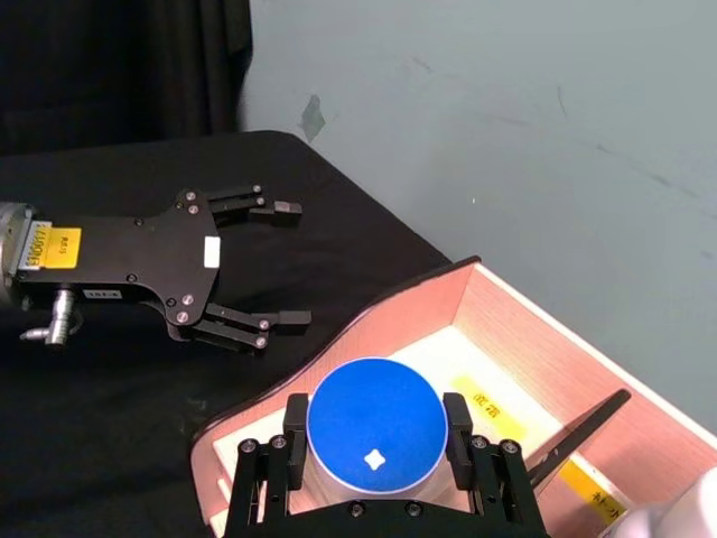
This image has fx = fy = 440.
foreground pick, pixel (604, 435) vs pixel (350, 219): Pixel (604, 435).
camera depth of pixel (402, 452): 0.139 meters.
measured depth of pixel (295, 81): 0.717 meters.
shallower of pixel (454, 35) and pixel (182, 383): Pixel (182, 383).
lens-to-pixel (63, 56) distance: 0.707 meters.
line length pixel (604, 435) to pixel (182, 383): 0.287 meters.
